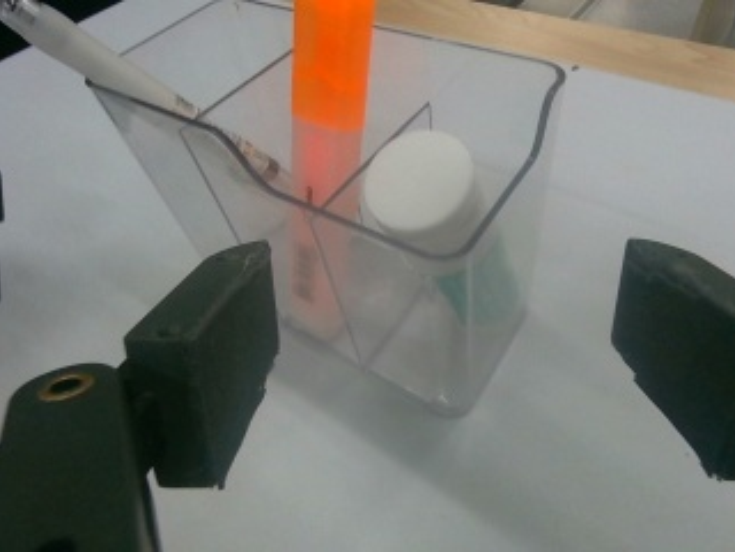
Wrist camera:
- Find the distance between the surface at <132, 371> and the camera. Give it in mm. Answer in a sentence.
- The surface at <132, 371> sits 74 mm from the camera.
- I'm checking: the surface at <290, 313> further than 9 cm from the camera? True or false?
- true
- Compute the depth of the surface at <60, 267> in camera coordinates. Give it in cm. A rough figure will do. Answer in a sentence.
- The z-distance from the camera to the surface at <60, 267> is 25 cm.
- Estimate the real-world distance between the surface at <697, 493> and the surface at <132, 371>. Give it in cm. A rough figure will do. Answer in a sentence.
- The distance from the surface at <697, 493> to the surface at <132, 371> is 16 cm.
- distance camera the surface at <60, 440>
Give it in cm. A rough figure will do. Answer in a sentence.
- In camera coordinates, the surface at <60, 440> has a depth of 6 cm.
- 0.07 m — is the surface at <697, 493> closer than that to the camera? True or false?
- false
